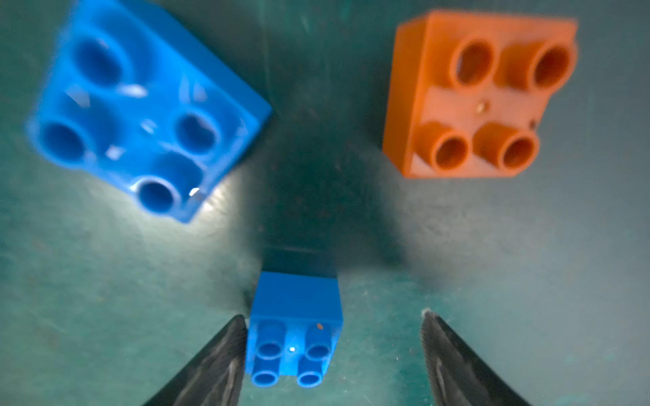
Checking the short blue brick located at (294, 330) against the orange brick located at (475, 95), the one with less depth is the orange brick.
